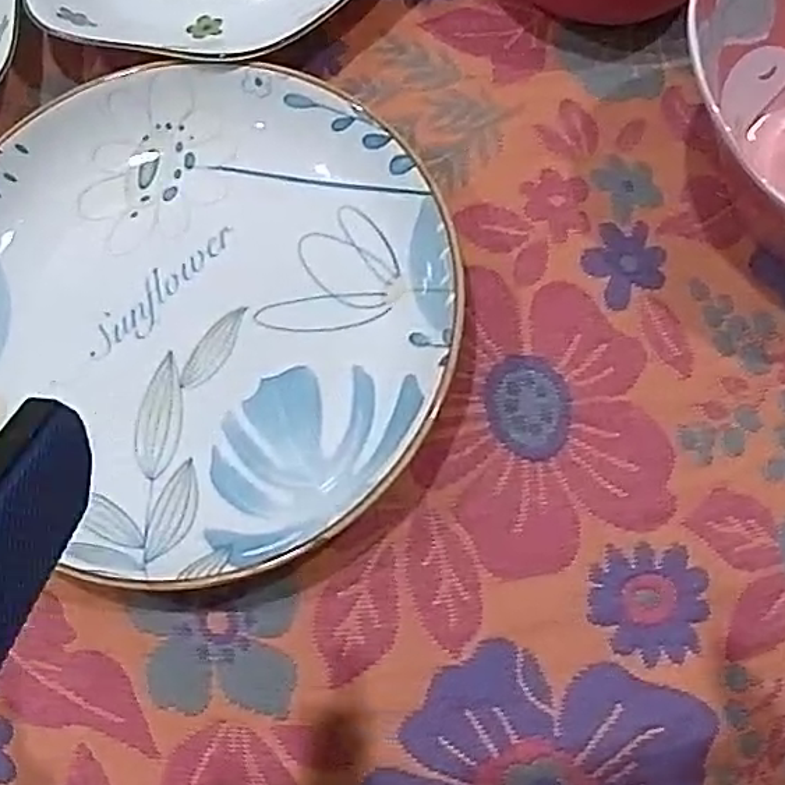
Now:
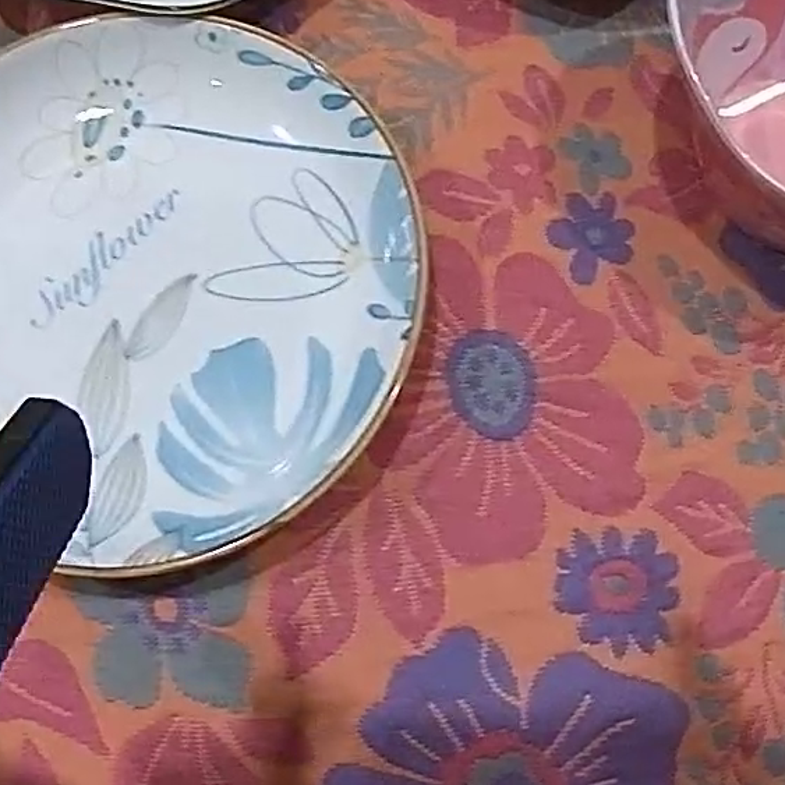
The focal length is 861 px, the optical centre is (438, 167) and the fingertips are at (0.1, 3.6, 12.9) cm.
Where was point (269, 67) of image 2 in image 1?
[313, 109]
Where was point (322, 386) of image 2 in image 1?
[366, 411]
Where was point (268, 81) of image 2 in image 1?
[312, 123]
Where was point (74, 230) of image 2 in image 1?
[130, 267]
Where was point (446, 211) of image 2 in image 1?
[484, 242]
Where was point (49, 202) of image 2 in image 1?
[105, 241]
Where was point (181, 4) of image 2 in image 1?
[229, 51]
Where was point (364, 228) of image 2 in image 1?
[405, 261]
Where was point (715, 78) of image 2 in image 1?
[742, 107]
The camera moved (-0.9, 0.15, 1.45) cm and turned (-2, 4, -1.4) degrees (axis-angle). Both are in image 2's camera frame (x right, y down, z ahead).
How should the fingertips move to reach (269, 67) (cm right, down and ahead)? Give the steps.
In image 1: (313, 109)
Lens distortion: too large to triangulate
Depth ≈ 30.8 cm
Right of the camera = (x - centre x) × depth / focal length = (269 - 438) × 30.8 / 861 = -6.0 cm
Down from the camera = (y - centre y) × depth / focal length = (67 - 167) × 30.8 / 861 = -3.6 cm
From the fingertips = (right, down, depth) - fingertips = (-6.0, -3.6, 30.8) - (0.1, 3.6, 12.9) = (-6.1, -7.2, 17.9) cm
Between the fingers? no
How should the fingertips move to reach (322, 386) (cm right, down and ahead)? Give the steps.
In image 1: (366, 411)
Lens distortion: small
With the camera's turn undone = (366, 411) rotated by (2, -4, 1.4) degrees = (300, 378)
Shift in x = 300 - 322 = -22 px
Pixels from centre = 300 - 438 = -138 px
Depth = (focal length × move right - pixels from centre × move ahead) / shift = (861 × (-0.9) - (-138) × 1.45) / (-22) = (-774.9 - (-200.1)) / (-22) = -574.8 / (-22) = 26.1 cm
Right of the camera ≈ -3.6 cm
Down from the camera ≈ 6.8 cm
From the fingertips = (right, down, depth) - fingertips = (-3.6, 6.8, 26.1) - (0.1, 3.6, 12.9) = (-3.7, 3.2, 13.2) cm
Between the fingers? no
